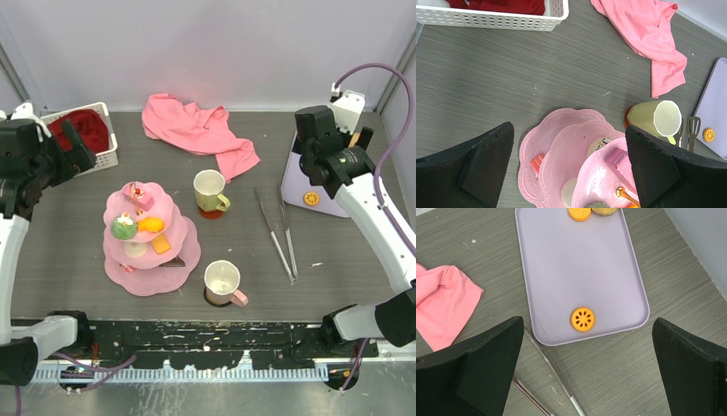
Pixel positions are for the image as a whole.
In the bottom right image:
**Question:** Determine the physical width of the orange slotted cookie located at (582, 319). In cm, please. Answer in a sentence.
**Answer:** From the image, the width of the orange slotted cookie located at (582, 319) is estimated at 4.5 centimeters.

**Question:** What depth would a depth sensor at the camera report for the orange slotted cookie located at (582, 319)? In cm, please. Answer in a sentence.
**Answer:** The estimated depth of the orange slotted cookie located at (582, 319) from the camera is 41.1 centimeters.

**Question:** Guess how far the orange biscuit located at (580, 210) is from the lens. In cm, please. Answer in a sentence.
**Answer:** The camera is separated from the orange biscuit located at (580, 210) by 46.2 centimeters.

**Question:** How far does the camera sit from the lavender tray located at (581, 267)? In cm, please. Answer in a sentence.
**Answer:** Seen from the camera, the lavender tray located at (581, 267) lies at a depth of 44.4 centimeters.

